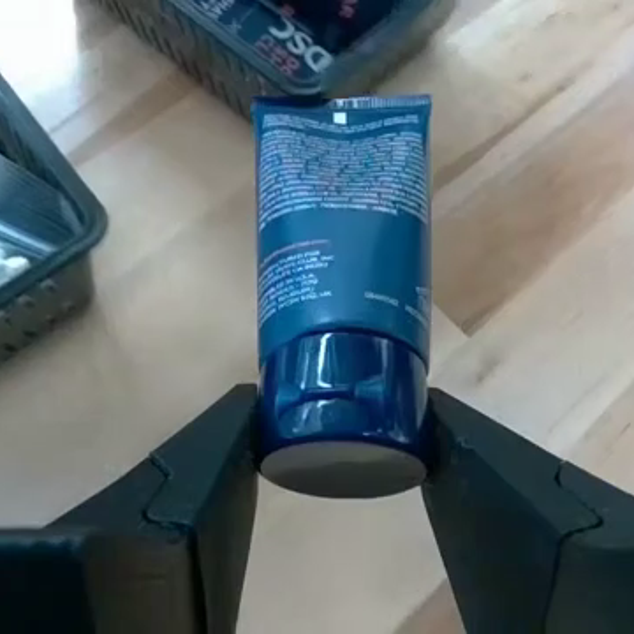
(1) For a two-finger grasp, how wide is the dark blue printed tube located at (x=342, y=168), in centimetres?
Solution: around 3.0 cm
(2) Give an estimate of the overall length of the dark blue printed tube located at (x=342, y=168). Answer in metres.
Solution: around 0.072 m
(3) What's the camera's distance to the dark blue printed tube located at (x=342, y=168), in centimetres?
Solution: around 10.2 cm
